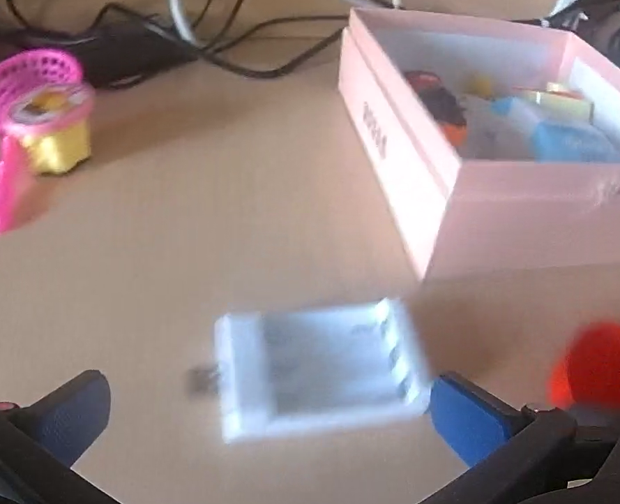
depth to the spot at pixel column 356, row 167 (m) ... 0.306
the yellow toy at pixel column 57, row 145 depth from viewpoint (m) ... 0.269
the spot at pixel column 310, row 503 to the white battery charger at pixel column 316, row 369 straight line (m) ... 0.051
